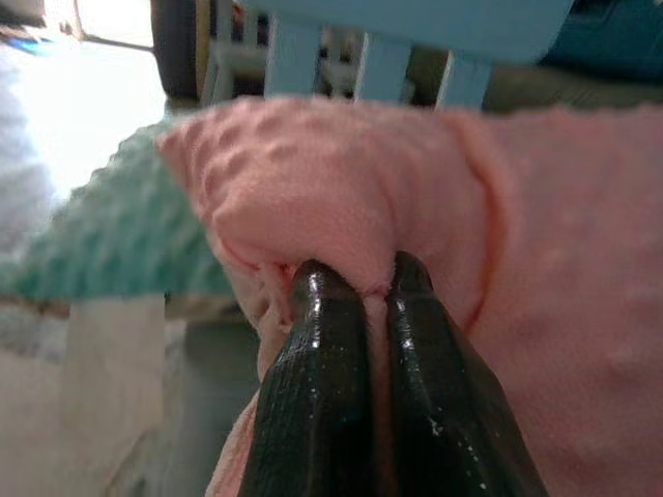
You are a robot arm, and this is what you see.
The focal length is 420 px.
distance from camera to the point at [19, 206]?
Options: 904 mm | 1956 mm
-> 904 mm
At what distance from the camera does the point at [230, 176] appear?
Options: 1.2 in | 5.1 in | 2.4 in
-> 5.1 in
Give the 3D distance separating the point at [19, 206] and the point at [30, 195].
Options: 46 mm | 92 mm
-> 46 mm
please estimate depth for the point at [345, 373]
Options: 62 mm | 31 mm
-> 62 mm
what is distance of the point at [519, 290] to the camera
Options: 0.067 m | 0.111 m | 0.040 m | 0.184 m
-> 0.111 m
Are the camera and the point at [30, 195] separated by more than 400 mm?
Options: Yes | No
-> Yes
